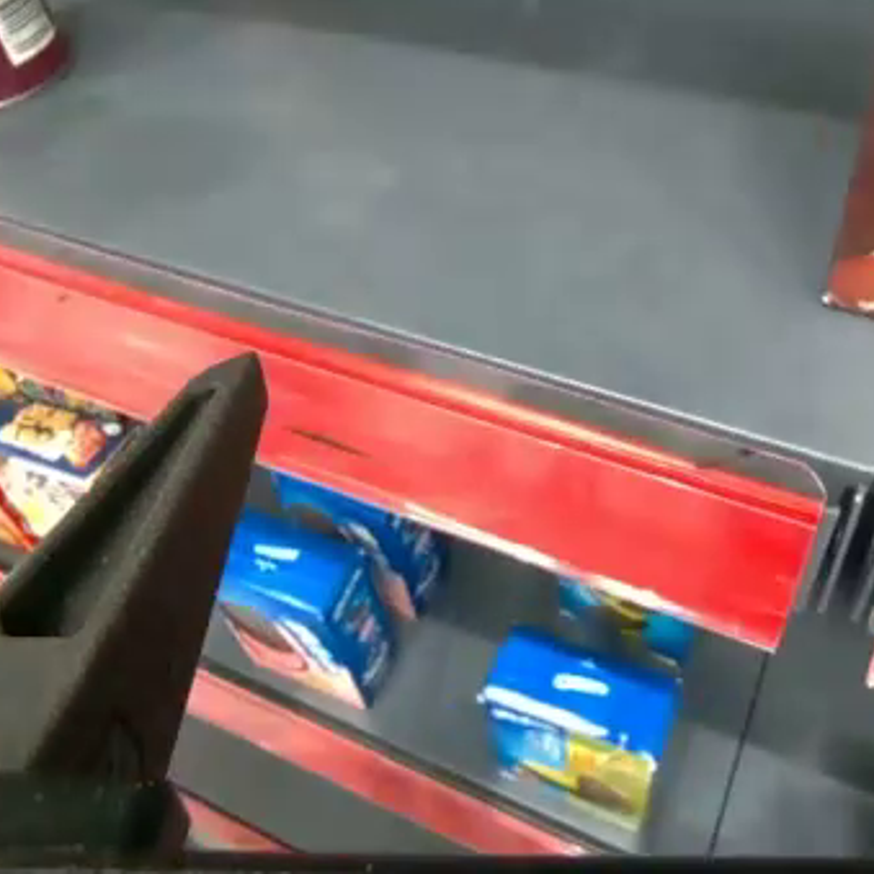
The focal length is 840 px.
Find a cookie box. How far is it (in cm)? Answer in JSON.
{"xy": [581, 707], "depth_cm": 44.0}
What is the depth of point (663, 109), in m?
0.280
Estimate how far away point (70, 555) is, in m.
0.084
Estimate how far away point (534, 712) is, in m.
0.443
